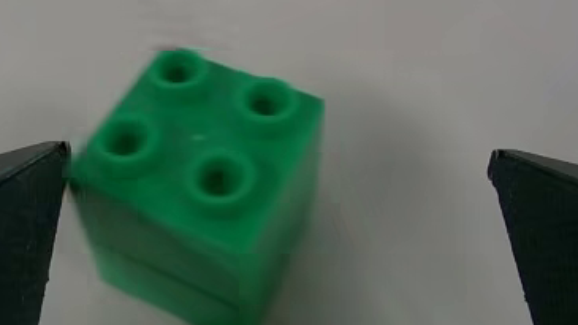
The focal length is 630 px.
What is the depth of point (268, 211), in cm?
9.7
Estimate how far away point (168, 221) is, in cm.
9.7
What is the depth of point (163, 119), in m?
0.109
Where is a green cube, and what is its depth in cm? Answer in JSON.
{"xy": [195, 181], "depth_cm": 9.7}
